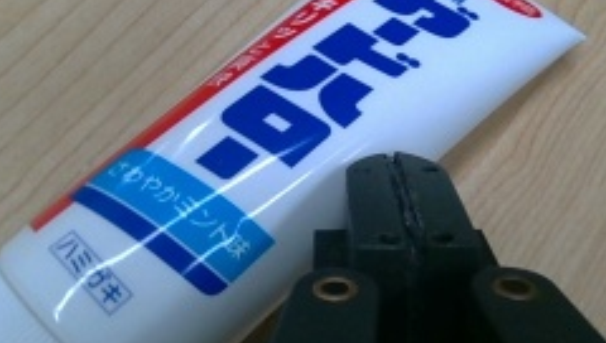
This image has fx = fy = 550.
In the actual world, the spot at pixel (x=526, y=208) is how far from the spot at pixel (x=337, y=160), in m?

0.06 m.

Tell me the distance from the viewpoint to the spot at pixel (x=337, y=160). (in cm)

10 cm.

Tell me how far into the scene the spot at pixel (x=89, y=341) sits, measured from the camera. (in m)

0.09 m.

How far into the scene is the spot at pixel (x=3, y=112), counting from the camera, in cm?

14 cm.

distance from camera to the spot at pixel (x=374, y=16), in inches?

5 in.

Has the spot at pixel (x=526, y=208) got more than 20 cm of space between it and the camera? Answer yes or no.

No.

